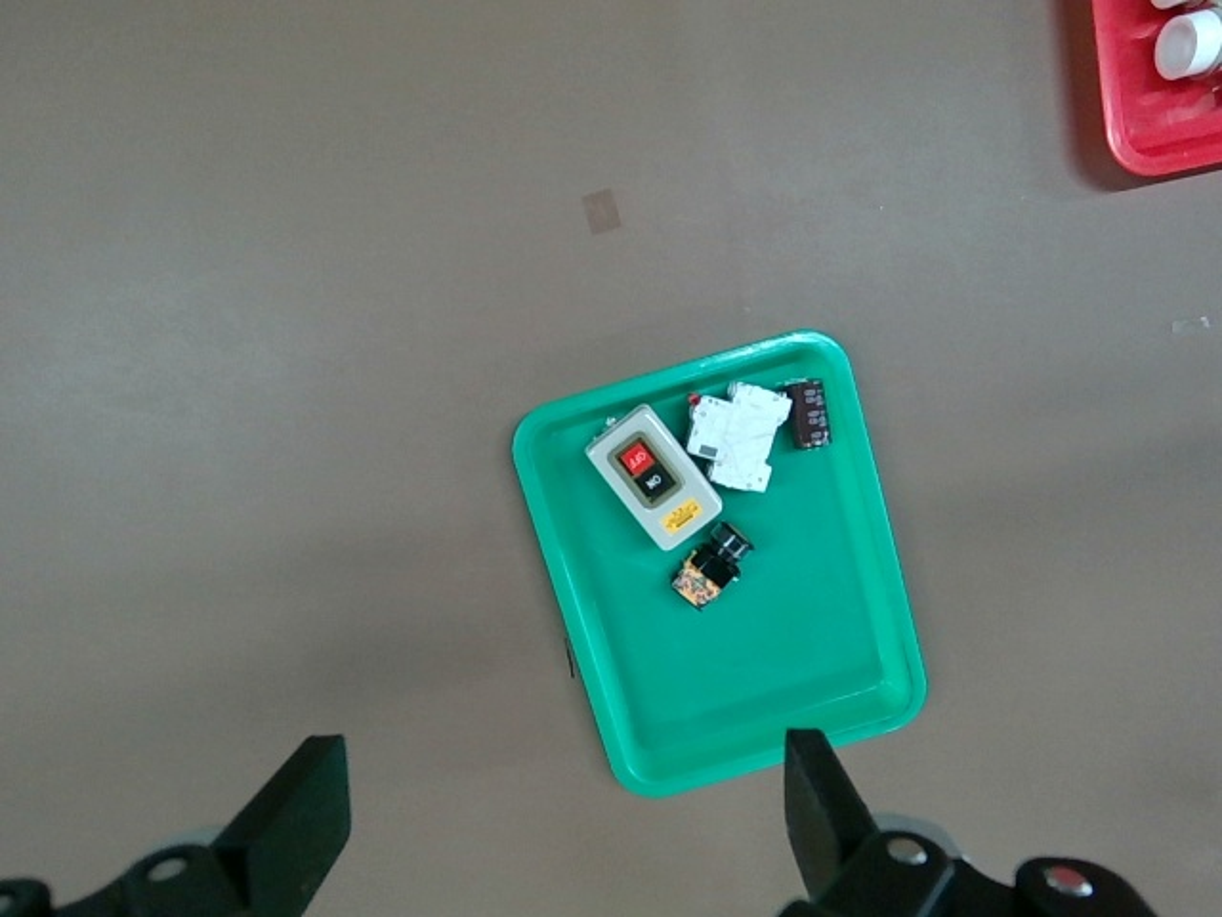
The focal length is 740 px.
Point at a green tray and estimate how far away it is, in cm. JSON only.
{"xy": [808, 640], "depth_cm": 60.9}
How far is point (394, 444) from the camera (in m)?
0.58
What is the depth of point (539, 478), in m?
0.56
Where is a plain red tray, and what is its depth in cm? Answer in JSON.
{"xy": [1165, 125], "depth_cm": 56.3}
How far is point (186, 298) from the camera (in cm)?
56.0
